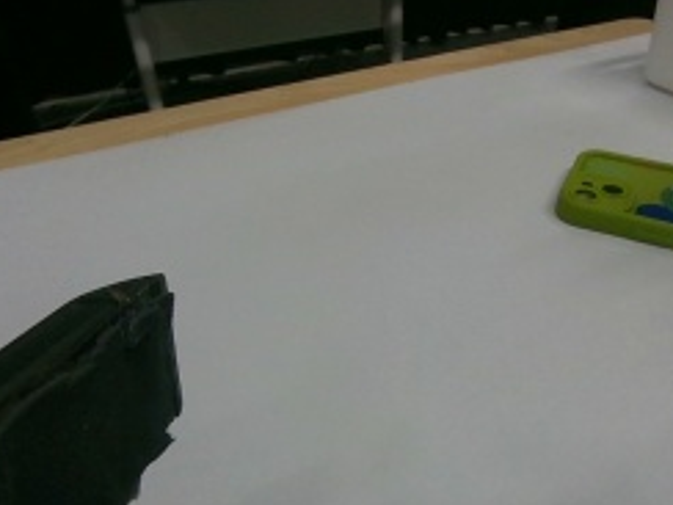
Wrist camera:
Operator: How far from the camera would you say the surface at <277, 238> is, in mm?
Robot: Roughly 321 mm from the viewpoint.
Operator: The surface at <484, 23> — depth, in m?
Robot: 2.602 m, roughly.
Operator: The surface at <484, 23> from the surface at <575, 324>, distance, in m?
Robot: About 2.626 m, straight-line.
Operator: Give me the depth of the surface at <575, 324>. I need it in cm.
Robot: Somewhere near 25.3 cm.
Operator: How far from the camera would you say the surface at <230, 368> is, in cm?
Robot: Around 24.7 cm.
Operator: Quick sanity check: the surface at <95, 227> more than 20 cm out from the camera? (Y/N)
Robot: Y.
